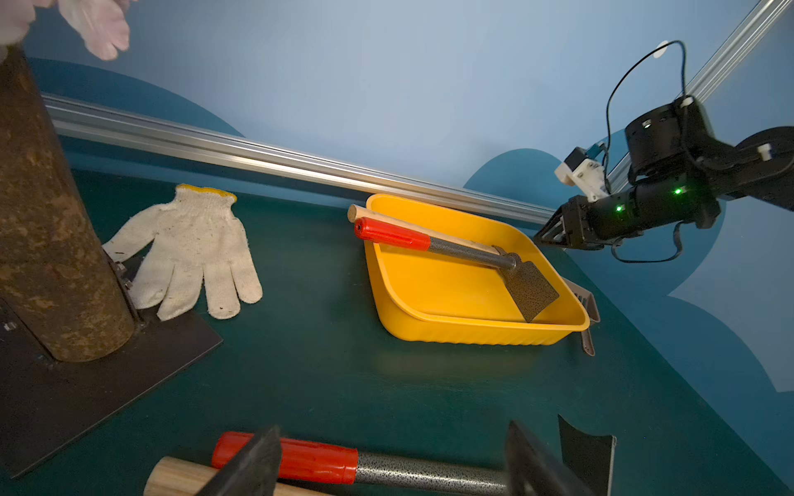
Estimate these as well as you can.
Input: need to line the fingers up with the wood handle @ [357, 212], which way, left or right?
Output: Left!
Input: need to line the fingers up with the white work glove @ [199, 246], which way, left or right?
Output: From what I can see, left.
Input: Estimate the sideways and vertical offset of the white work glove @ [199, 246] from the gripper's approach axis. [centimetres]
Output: The gripper should go 23.0 centimetres left and 4.0 centimetres down.
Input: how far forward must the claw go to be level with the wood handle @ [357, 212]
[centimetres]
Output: About 27.2 centimetres, forward only.
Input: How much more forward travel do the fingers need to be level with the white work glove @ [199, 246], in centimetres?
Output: Still 24.7 centimetres.
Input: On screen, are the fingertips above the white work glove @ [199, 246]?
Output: No.
